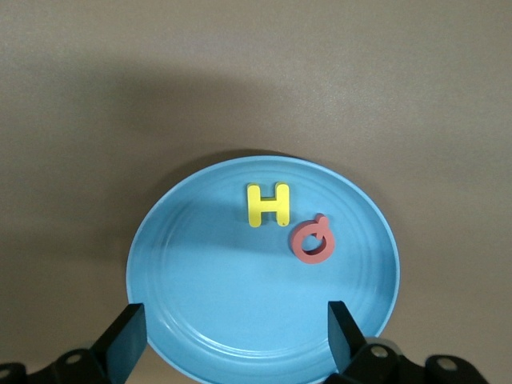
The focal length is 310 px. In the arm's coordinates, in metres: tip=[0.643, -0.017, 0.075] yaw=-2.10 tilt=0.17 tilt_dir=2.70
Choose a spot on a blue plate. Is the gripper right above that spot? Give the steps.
Blue plate: at (237, 307)
Where the gripper would land: (240, 245)
Offset right in the image ≈ -0.004 m
Offset up in the image ≈ -0.055 m
Image right, in the arm's axes = (cos(yaw), sin(yaw)) = (cos(-2.10), sin(-2.10)) = (-0.505, -0.863)
Image up, in the arm's axes = (-sin(yaw), cos(yaw)) = (0.863, -0.505)
Move = offset right × image right + offset up × image up = -0.004 × (-0.505, -0.863) + (-0.055) × (0.863, -0.505) = (-0.045, 0.031) m
Target = tip + move = (0.643, -0.017) + (-0.045, 0.031) = (0.598, 0.014) m
Length of the move = √((-0.045)² + 0.031²) = 0.055 m
Lined up (within 0.02 m)? 0.055 ≥ 0.02, so no
